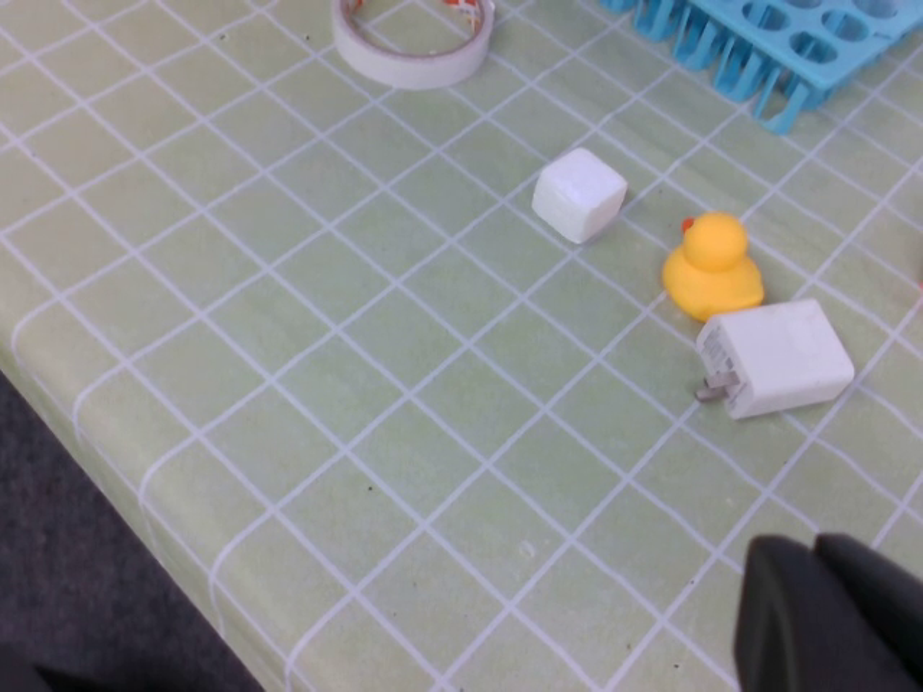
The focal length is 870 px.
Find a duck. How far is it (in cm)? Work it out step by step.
Location: (710, 273)
Edges: (693, 218), (721, 312)
Apparent size = √((721 - 693)² + (312 - 218)²) = 98 px
Physical size ≈ 4.8 cm
Depth = focal length · physical size / apparent size = 870 · 4.8 / 98 = 42.6 cm
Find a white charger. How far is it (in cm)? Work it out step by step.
Location: (770, 356)
Edges: (760, 308), (781, 409)
Apparent size = √((781 - 760)² + (409 - 308)²) = 103 px
Physical size ≈ 4.9 cm
Depth = focal length · physical size / apparent size = 870 · 4.9 / 103 = 41.4 cm
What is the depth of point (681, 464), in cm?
40.1
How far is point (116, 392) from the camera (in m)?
0.395
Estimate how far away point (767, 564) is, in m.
0.104
